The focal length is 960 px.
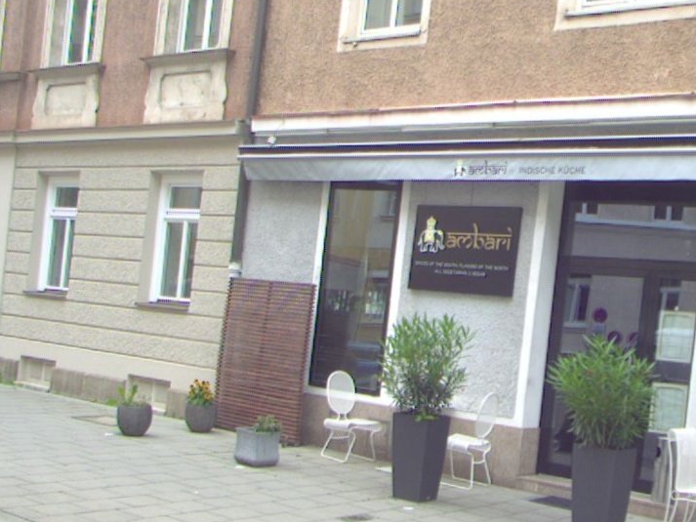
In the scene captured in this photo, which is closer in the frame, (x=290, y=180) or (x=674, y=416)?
(x=674, y=416)

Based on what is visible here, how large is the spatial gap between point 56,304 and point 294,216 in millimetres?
4893

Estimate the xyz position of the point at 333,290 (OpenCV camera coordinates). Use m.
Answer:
(-0.15, 0.35, 11.90)

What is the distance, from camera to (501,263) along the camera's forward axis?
32.9 ft

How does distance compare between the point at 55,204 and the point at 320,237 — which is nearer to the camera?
the point at 320,237

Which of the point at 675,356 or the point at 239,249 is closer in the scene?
the point at 675,356

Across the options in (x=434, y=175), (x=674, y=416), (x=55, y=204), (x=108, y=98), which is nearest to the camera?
(x=674, y=416)

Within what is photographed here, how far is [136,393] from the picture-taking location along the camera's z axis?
11223mm

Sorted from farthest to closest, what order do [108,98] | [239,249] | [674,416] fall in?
[108,98] → [239,249] → [674,416]

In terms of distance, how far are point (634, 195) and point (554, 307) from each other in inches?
54.7

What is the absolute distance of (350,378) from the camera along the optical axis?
36.2ft

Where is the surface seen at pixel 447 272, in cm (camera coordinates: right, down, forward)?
(109, 12, 1042)

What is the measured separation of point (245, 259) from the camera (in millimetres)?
12664

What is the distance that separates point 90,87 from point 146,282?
10.4 feet

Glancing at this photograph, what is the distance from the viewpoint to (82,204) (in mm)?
15109

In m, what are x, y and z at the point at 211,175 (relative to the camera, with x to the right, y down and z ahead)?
(-1.74, -1.06, 13.29)

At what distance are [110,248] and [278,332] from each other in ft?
12.9

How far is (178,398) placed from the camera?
1304cm

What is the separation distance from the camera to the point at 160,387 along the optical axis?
534 inches

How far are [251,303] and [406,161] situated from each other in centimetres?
276

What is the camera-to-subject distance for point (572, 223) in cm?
1018

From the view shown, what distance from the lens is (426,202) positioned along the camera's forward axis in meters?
10.9

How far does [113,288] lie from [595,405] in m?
8.74
